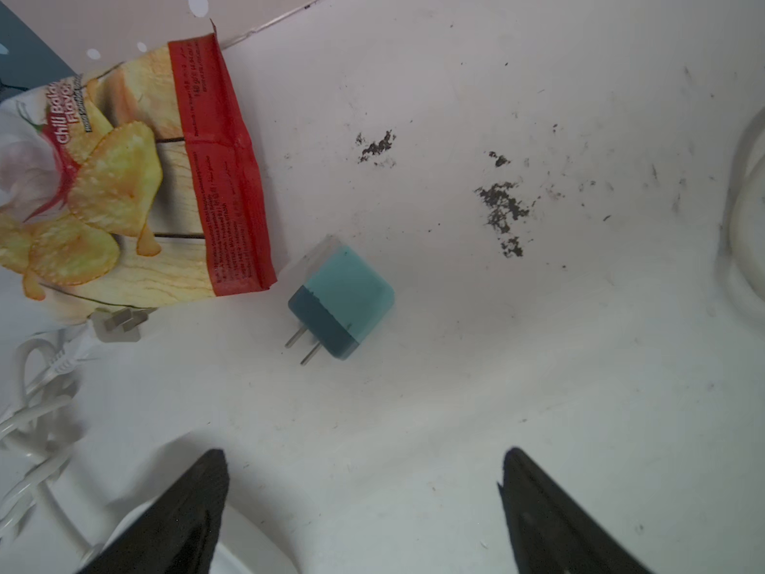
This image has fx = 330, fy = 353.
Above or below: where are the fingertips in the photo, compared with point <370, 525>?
above

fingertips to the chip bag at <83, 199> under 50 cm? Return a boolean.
true

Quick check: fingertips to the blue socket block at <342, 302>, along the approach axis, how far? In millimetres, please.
86 mm

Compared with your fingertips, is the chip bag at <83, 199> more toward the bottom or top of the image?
top

